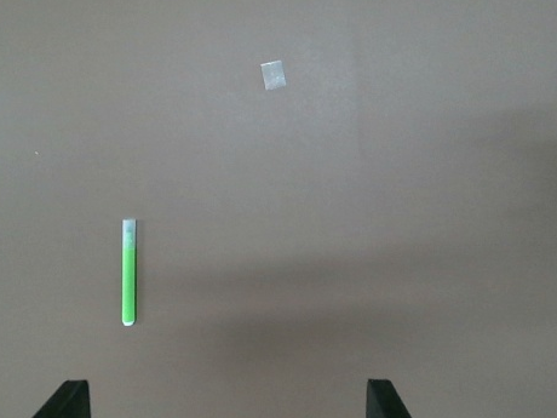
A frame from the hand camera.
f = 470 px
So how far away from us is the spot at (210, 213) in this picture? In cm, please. Depth: 56.0cm.
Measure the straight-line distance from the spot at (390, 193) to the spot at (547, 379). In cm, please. Close to 29.5cm.
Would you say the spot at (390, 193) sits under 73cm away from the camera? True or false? true
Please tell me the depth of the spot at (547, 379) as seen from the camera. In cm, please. It's roughly 56.9cm from the lens.
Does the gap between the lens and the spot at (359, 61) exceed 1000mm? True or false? false
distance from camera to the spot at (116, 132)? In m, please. Around 0.552m.
